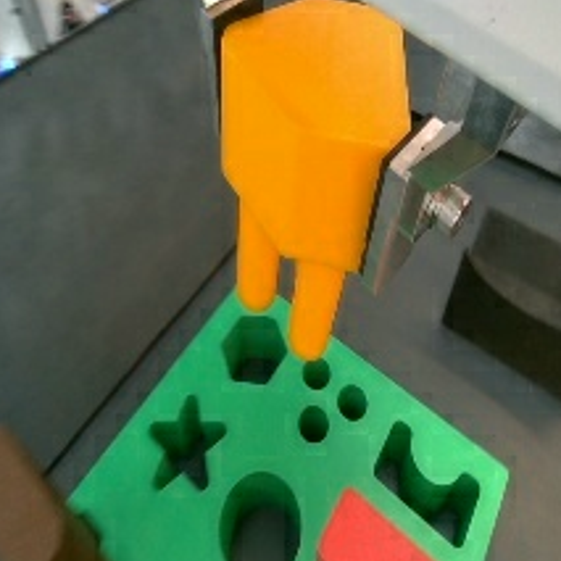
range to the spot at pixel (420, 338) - 38.9 cm
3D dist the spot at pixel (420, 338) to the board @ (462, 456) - 11.8 cm
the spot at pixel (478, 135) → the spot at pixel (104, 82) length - 36.7 cm
